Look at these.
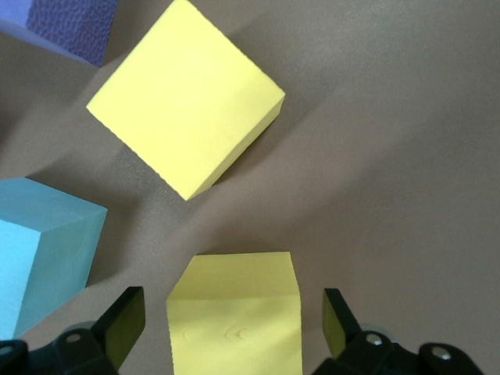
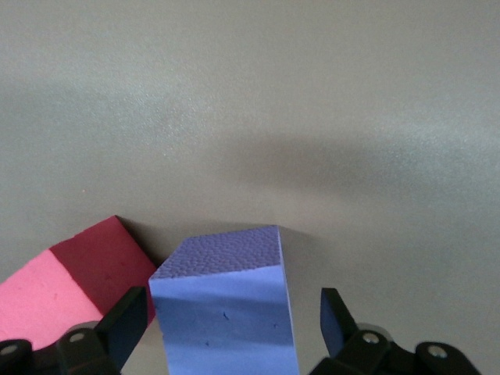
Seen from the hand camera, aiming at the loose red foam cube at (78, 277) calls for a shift up.
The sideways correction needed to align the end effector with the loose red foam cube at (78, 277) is 69mm to the left.
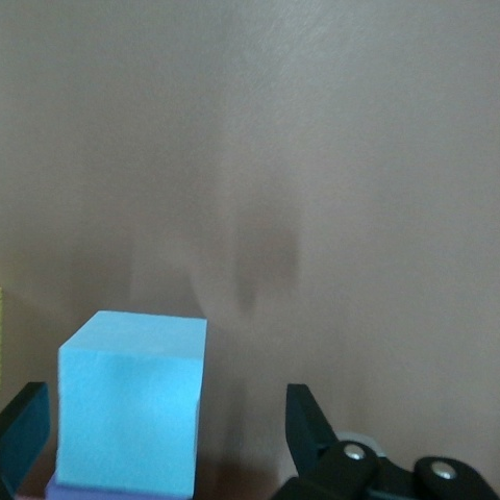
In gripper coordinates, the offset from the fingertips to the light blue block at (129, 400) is 14mm to the left, 6mm up and 7mm back.
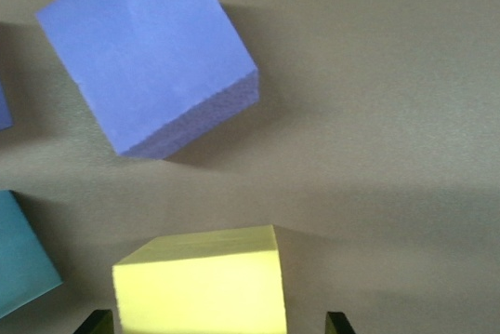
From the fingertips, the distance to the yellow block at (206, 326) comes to 36mm.
